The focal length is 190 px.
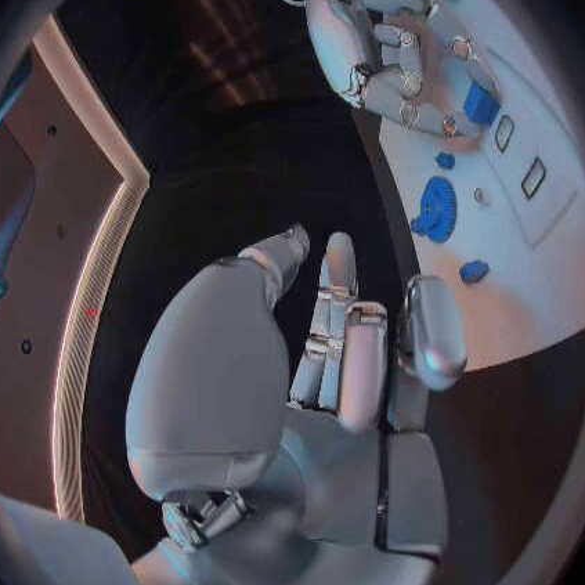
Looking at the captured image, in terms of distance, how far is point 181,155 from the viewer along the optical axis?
1456mm

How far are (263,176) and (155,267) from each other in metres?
0.797

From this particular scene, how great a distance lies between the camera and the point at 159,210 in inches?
46.65

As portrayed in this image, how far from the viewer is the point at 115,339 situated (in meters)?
0.824

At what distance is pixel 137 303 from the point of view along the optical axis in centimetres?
88.6

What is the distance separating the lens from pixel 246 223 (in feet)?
3.004

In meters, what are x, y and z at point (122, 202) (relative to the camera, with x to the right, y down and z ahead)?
(-1.513, -0.661, 1.176)

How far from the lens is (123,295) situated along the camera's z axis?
0.941 meters

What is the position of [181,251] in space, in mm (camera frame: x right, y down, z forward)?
(-635, -196, 955)

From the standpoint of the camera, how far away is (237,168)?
1.118m

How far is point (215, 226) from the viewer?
0.962m

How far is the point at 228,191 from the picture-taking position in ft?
3.432

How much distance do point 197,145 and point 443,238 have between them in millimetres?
1956

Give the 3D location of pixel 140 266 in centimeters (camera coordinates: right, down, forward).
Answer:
(-102.1, -14.8, 100.1)
